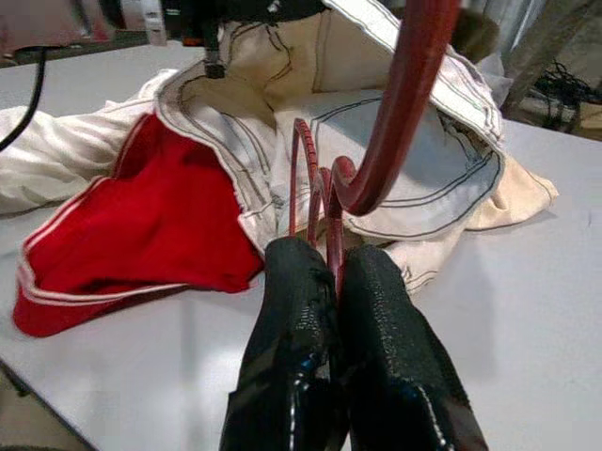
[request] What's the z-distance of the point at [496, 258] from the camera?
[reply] 33.0 centimeters.
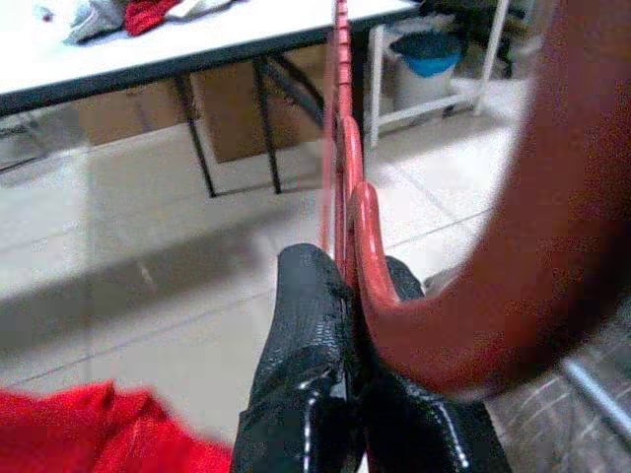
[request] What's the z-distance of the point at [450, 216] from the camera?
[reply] 121.2 centimeters.
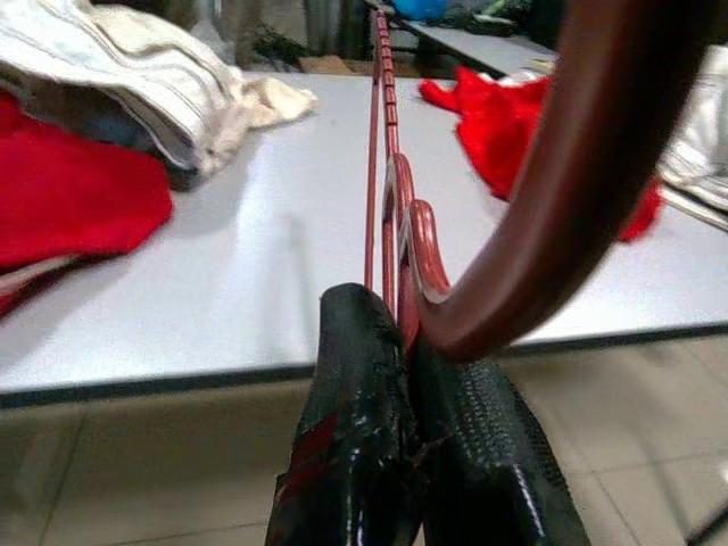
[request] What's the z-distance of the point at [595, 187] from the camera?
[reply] 5.3 centimeters.
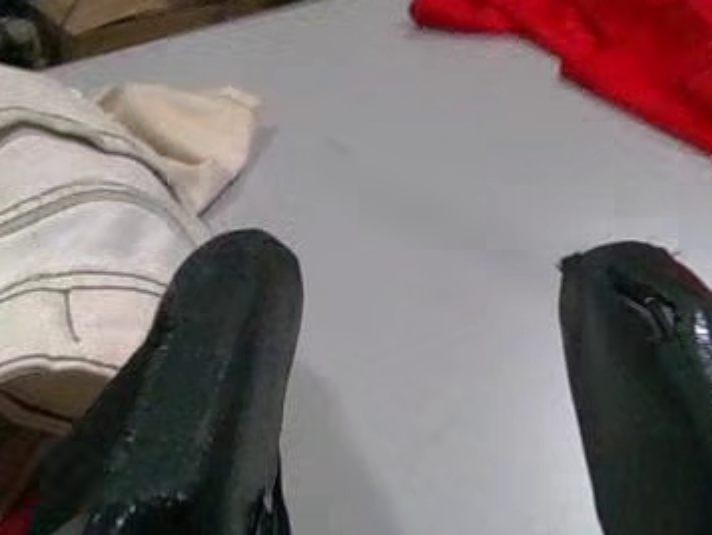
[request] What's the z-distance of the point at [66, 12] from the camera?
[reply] 129.5 centimeters.
